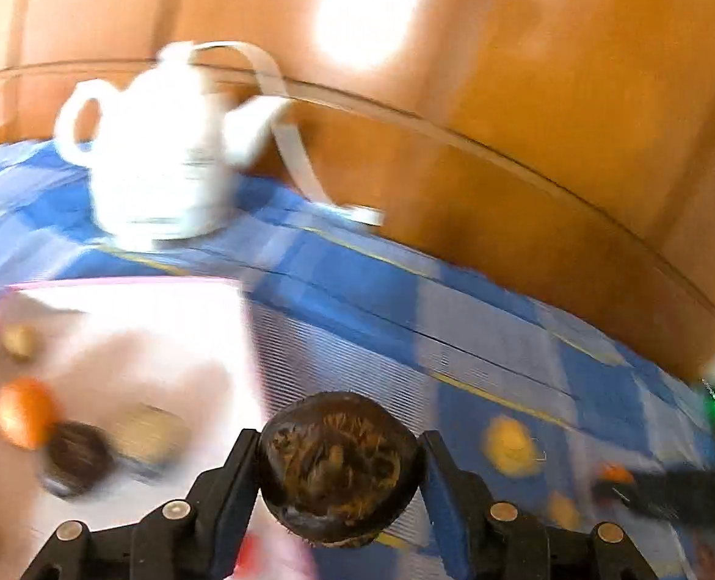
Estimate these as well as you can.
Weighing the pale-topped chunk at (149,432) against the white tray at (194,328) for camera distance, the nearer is the pale-topped chunk.
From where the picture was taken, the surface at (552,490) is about 9.9 inches away.
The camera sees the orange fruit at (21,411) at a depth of 5.1 inches.
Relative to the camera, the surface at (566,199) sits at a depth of 17.6 inches.
